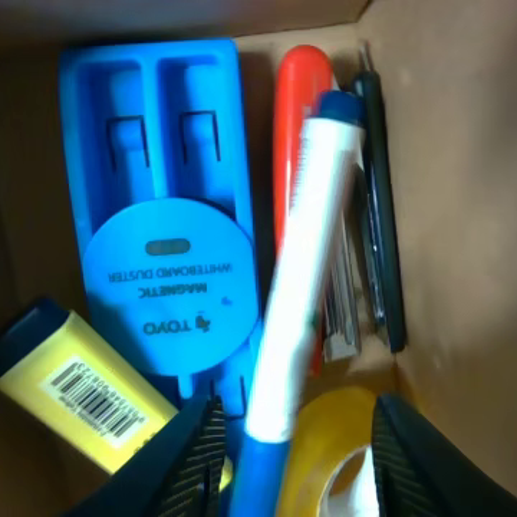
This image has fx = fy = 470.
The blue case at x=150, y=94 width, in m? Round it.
0.05m
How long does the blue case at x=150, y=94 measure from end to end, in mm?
106mm
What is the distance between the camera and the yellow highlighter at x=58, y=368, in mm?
118mm
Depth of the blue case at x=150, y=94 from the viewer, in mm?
135mm
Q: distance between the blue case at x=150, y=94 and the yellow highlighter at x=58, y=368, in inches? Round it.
3in
